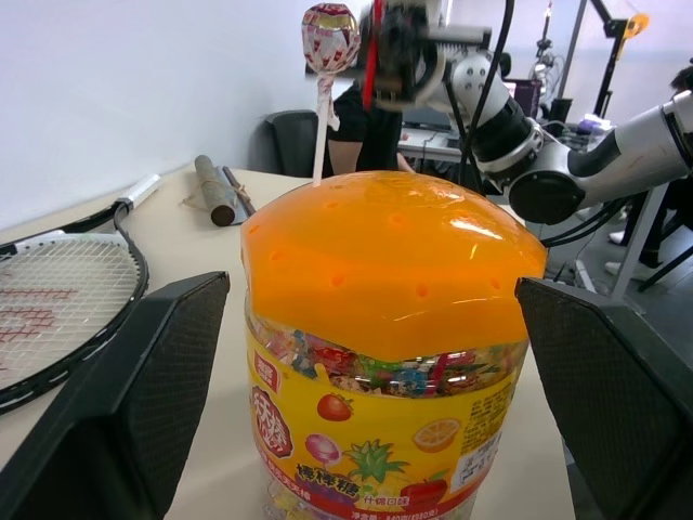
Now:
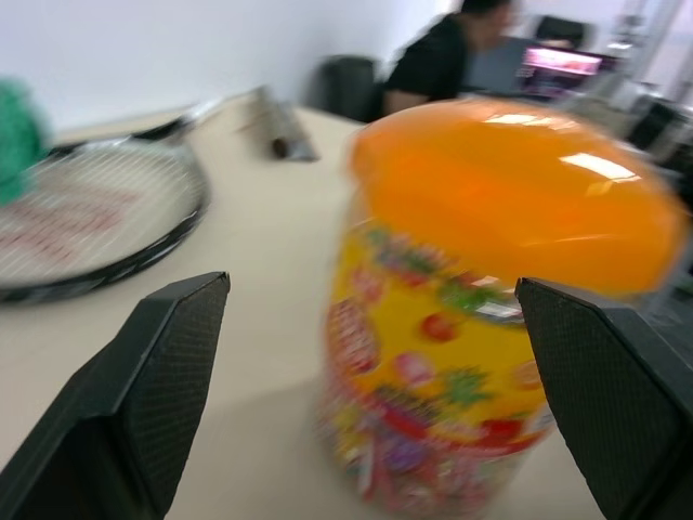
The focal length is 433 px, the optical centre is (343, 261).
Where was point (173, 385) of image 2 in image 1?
on the gripper
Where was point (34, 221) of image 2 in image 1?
out of view
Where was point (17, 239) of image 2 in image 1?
out of view
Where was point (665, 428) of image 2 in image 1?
on the gripper
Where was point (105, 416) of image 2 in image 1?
on the gripper
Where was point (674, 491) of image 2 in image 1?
on the gripper
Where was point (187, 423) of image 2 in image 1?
on the gripper
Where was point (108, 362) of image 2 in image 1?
on the gripper
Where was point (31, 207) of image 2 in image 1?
out of view
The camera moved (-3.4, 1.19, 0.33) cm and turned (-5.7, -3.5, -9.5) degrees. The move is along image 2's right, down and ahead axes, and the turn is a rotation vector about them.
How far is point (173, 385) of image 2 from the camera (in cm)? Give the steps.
In image 1: it moves with the camera, so can't triangulate
Depth by eye ~ 7.0 cm
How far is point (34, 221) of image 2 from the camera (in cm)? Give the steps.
In image 1: out of view, so can't triangulate
Depth by eye ~ 42.6 cm
